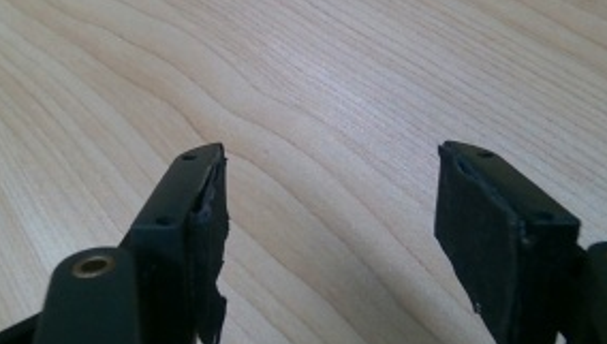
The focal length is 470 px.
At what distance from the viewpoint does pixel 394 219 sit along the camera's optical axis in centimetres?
14.6

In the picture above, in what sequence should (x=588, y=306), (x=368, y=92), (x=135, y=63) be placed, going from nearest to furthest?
(x=588, y=306) < (x=368, y=92) < (x=135, y=63)

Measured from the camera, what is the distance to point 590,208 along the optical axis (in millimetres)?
139

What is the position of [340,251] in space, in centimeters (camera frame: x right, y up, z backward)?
(1.1, -2.4, -14.4)

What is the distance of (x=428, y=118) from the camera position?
0.16m

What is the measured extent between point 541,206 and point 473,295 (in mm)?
23

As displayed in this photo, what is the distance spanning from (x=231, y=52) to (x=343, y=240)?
90 millimetres

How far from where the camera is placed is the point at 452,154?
95 mm

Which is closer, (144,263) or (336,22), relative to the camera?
(144,263)

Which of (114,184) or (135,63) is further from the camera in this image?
(135,63)

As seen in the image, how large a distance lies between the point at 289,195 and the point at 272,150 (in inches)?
0.73

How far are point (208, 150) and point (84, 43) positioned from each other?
0.14 meters

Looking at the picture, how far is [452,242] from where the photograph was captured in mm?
96

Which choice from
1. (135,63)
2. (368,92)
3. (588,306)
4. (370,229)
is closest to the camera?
(588,306)

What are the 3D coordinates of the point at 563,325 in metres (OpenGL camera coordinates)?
(0.040, -0.024, -0.074)

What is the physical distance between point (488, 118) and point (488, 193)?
0.277 ft

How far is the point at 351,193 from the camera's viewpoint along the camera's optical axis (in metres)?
0.15

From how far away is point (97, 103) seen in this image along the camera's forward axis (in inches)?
7.29

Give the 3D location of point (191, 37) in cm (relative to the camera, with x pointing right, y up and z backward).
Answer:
(-4.7, 5.7, -19.3)

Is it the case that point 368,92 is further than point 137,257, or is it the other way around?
point 368,92

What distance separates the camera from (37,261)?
0.521 feet

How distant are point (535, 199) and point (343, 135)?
0.296 feet

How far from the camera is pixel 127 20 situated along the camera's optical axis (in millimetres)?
203
